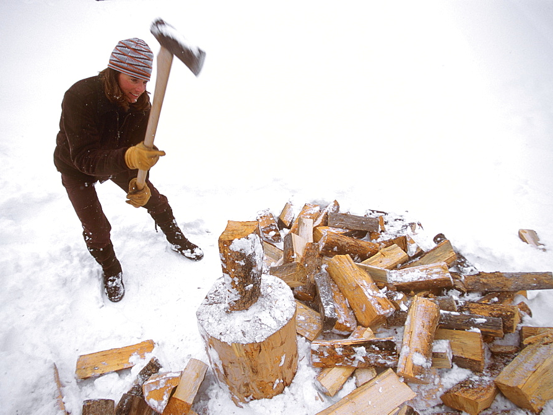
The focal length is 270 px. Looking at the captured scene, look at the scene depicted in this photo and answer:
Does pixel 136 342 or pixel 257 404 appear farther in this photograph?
pixel 136 342

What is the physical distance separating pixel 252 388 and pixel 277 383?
6.6 inches

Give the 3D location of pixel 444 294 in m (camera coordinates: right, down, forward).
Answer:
(1.46, 0.76, 2.38)

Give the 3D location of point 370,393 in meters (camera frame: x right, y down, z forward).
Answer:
(0.56, 1.13, 1.64)

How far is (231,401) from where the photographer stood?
1.79 m

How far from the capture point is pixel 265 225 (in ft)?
10.9

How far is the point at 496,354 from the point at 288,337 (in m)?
1.60

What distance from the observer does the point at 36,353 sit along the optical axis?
6.49 ft

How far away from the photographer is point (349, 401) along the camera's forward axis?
5.33ft

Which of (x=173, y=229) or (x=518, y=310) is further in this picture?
(x=173, y=229)

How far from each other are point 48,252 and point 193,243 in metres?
1.47

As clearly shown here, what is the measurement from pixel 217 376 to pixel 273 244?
154cm

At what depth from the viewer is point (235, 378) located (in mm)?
1638

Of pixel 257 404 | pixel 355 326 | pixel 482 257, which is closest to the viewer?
pixel 257 404

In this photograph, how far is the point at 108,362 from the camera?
1974mm

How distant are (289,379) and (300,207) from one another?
6.84ft

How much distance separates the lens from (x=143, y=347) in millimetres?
2068

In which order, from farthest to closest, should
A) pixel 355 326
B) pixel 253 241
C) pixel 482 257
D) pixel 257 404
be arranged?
1. pixel 482 257
2. pixel 355 326
3. pixel 257 404
4. pixel 253 241

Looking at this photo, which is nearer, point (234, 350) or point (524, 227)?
point (234, 350)

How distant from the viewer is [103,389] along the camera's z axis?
1.85 metres

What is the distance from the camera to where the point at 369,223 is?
118 inches

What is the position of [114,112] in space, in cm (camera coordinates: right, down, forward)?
(-129, -75, 207)

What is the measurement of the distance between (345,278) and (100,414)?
1.90 metres
